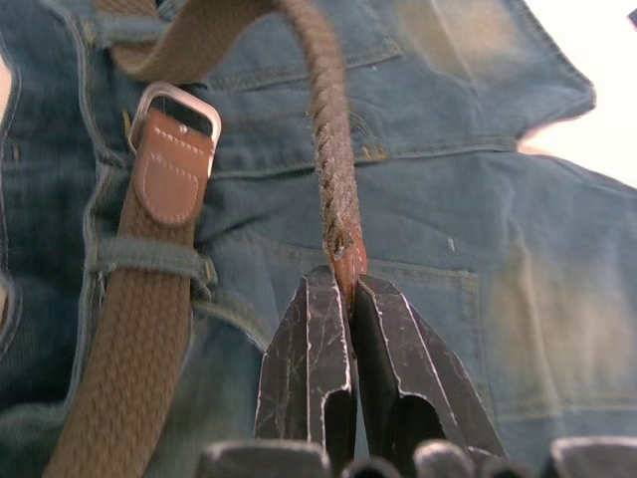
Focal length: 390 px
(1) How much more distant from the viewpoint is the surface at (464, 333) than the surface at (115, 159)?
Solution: 6.8 centimeters.
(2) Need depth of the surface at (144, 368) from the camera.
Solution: 13.9 centimeters.
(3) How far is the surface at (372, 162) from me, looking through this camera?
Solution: 26.4 centimeters.
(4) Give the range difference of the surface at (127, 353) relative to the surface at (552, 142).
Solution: -22.4 centimeters.
